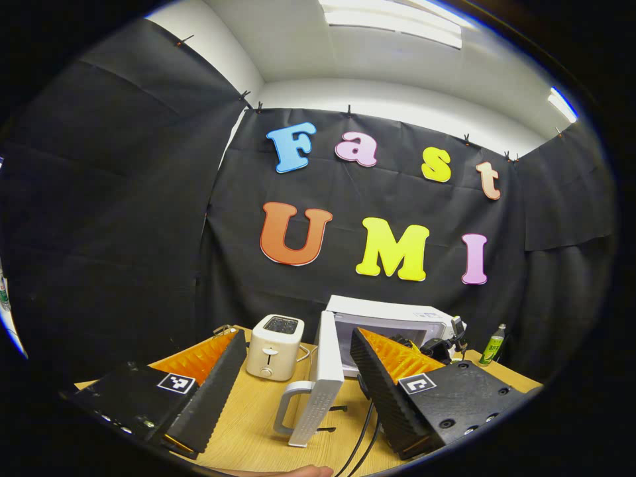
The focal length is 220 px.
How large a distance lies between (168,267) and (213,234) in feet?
0.862

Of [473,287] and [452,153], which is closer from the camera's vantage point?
[473,287]

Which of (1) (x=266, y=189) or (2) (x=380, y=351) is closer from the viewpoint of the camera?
(2) (x=380, y=351)

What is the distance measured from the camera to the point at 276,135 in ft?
3.272

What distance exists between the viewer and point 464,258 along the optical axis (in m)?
0.842

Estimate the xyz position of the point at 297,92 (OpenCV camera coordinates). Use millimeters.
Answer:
(-151, -1459, 1439)

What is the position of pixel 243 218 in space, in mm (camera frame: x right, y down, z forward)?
(-325, -98, 883)

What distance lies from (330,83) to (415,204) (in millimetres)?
1599

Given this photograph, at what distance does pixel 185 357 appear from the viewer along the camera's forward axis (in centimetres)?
8.2

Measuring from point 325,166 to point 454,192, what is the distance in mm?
698

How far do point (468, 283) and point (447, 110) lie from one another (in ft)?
5.877

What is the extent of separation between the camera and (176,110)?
0.579m

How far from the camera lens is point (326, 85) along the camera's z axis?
1.469 m

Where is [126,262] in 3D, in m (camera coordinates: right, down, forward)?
(-0.665, 0.093, 0.508)

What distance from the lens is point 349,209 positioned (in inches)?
37.14

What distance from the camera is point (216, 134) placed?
809 mm

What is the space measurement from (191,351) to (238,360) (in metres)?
0.037

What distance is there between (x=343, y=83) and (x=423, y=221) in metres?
1.666

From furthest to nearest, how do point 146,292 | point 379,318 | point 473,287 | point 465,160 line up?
point 465,160 → point 473,287 → point 146,292 → point 379,318

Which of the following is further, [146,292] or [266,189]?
[266,189]

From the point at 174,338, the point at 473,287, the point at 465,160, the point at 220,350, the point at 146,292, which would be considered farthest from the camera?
the point at 465,160

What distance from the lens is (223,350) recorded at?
103 mm

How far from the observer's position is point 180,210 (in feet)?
2.321
